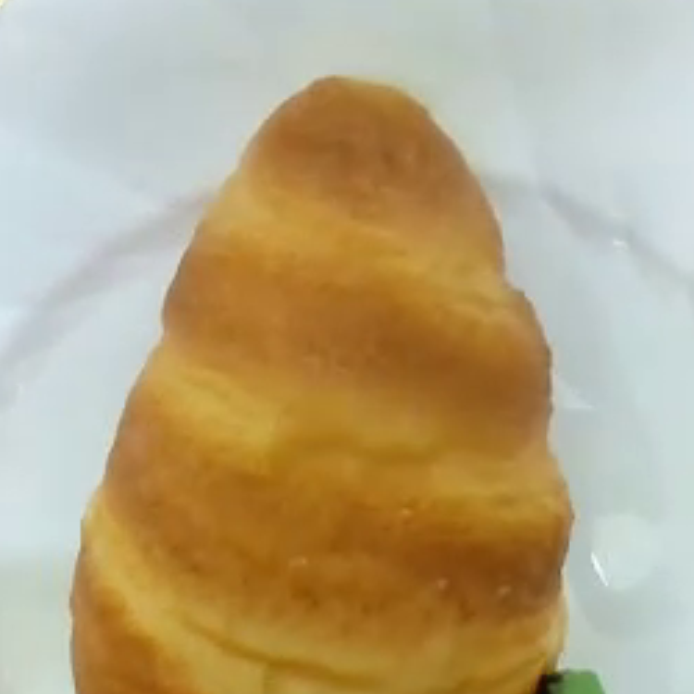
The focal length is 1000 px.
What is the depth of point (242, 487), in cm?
11.3
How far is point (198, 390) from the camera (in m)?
0.12
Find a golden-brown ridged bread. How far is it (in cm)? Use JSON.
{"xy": [320, 614], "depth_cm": 11.3}
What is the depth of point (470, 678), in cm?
11.9
